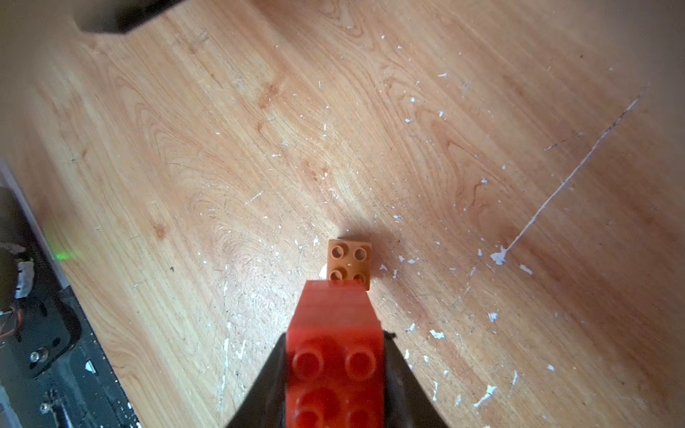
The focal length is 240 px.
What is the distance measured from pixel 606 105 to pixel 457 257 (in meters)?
0.161

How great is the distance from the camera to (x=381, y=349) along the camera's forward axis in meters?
0.075

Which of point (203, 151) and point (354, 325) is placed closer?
point (354, 325)

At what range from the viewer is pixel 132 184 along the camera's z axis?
0.256m

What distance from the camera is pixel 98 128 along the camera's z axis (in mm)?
270

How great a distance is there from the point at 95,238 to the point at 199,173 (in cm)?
13.7

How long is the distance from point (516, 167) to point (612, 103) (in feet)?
0.277

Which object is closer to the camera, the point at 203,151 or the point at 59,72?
the point at 203,151

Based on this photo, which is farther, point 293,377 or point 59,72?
point 59,72

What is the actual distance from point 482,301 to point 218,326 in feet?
0.764

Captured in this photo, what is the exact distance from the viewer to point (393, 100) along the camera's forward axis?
0.713 feet

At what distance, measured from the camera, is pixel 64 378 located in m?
0.251

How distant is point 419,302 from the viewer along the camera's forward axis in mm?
199

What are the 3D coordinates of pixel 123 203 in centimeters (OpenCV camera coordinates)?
(-22.7, -0.5, 25.6)

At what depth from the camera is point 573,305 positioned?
18.2cm

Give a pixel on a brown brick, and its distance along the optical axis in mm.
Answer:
[349,261], 173 mm

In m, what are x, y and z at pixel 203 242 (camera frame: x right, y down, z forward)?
(-0.129, 0.031, 0.236)

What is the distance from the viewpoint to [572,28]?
19.8cm
